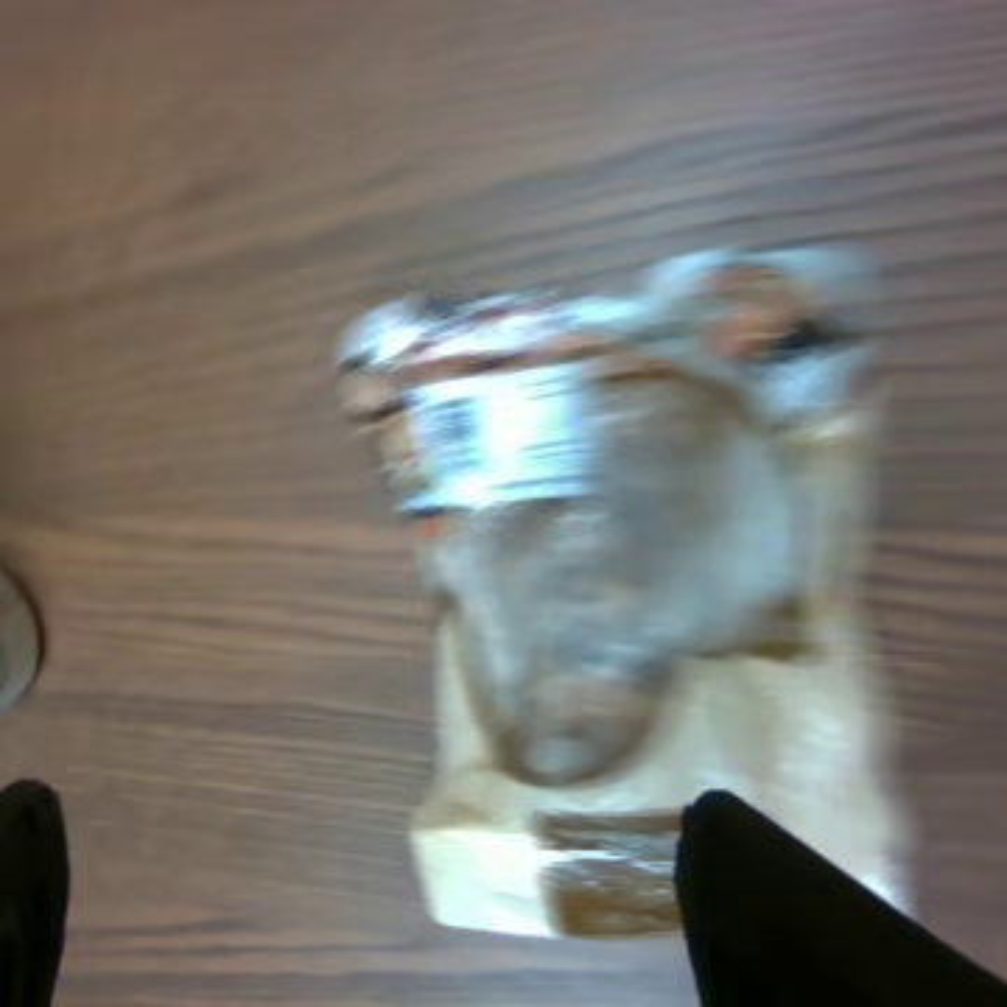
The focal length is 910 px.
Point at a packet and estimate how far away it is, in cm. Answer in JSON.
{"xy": [622, 437], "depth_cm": 26.4}
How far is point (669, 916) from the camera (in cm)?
30.8
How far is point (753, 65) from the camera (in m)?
0.262
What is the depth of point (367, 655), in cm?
32.7
